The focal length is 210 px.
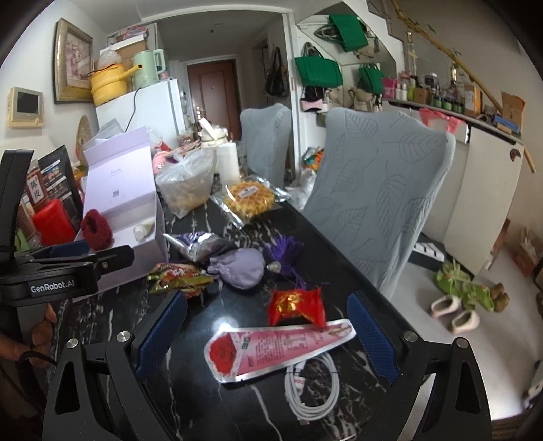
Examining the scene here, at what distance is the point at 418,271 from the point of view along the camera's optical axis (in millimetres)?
1114

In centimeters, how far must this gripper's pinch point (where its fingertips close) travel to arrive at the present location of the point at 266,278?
15.8

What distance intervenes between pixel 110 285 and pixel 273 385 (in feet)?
0.999

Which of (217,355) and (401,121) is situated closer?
(217,355)

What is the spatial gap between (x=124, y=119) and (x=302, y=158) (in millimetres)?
1741

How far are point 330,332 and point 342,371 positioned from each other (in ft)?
0.150

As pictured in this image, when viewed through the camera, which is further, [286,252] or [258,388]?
[286,252]

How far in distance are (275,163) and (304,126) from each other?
149.4 centimetres

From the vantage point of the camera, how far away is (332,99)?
69.58 inches

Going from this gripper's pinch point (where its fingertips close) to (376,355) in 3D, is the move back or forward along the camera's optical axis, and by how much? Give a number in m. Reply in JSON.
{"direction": "back", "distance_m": 0.059}

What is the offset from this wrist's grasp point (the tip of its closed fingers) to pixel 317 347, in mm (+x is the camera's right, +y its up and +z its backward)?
(49, -79, -52)

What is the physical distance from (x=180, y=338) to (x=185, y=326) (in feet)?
0.058

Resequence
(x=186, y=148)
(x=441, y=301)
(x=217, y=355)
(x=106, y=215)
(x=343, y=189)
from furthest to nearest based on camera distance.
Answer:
(x=441, y=301) > (x=186, y=148) > (x=343, y=189) > (x=106, y=215) > (x=217, y=355)

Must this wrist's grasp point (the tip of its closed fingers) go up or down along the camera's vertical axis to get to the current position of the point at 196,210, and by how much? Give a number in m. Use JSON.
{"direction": "up", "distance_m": 0.086}

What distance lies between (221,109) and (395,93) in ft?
10.672

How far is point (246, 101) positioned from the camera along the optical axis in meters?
3.241

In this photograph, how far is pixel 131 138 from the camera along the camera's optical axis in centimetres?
49.7

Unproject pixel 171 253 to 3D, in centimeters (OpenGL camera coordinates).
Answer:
(-17.2, -4.0, -34.9)

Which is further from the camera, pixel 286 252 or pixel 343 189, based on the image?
pixel 343 189

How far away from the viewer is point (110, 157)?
485 mm

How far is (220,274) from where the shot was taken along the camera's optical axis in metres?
0.273

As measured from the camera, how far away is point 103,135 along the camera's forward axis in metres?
0.543

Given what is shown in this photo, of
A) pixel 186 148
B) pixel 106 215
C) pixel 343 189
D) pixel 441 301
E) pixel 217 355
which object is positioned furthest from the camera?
pixel 441 301

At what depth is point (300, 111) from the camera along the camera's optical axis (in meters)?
1.823

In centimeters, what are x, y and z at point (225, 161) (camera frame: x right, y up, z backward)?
(-9.7, 16.3, -45.9)

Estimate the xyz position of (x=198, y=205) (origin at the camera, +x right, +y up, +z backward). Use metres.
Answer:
(-0.164, 0.062, -0.481)

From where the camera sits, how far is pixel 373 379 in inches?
5.94
